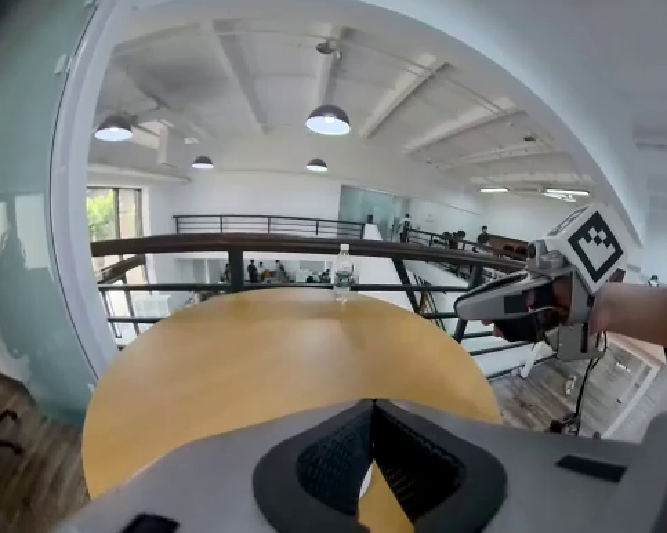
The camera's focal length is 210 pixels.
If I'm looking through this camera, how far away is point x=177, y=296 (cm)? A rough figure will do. approx. 433 centimeters
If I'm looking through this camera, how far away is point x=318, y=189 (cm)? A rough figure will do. approx. 628 centimeters
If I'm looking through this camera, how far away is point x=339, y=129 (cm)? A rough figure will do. approx. 233 centimeters
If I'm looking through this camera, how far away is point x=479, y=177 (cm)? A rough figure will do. approx. 572 centimeters
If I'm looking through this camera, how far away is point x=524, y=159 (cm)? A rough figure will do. approx. 361 centimeters
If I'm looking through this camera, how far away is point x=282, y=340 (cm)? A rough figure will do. approx. 55 centimeters
